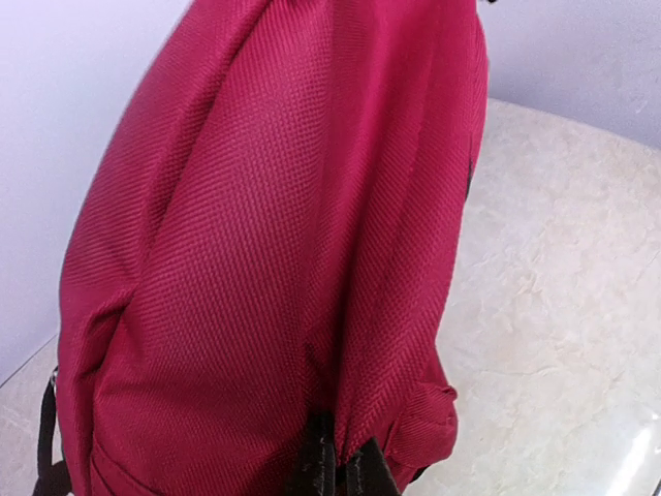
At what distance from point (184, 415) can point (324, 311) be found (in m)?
0.05

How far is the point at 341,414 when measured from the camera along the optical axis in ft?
0.26

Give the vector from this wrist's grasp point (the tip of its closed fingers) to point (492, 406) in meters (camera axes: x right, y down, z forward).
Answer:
(0.135, 0.084, 0.176)

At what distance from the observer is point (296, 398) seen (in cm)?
8.7

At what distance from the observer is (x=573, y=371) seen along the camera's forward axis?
0.865 ft

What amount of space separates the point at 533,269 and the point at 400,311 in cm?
34.2

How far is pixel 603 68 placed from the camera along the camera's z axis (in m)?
0.47

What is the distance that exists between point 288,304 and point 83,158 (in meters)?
0.56

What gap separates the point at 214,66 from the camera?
0.248 ft

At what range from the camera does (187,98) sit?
0.08 m

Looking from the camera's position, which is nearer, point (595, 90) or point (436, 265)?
point (436, 265)

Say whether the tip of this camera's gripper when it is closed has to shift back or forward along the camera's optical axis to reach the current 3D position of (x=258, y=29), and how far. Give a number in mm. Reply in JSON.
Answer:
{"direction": "back", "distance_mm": 19}

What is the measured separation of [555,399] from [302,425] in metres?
0.27

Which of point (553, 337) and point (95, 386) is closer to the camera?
point (95, 386)

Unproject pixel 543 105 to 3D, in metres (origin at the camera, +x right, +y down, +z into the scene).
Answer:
(0.438, -0.295, 0.627)

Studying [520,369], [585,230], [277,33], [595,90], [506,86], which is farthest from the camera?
[506,86]

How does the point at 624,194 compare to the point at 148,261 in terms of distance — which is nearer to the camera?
the point at 148,261

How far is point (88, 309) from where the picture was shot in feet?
0.28

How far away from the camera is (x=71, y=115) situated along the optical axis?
42.6 centimetres

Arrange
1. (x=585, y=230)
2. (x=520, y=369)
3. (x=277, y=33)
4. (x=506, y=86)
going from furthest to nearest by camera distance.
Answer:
(x=506, y=86) → (x=585, y=230) → (x=520, y=369) → (x=277, y=33)

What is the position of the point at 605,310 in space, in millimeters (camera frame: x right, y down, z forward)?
(273, 62, 289)

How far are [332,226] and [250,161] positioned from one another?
0.081 ft

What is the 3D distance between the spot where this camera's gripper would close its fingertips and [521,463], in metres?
0.23

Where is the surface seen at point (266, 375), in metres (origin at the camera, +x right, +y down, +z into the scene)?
(-0.016, 0.031, 0.086)

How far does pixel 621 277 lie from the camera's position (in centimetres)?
30.6

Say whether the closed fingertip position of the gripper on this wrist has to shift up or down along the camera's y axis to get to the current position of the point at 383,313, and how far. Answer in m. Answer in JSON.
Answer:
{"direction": "up", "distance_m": 0.036}

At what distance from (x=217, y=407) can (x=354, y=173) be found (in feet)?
0.23
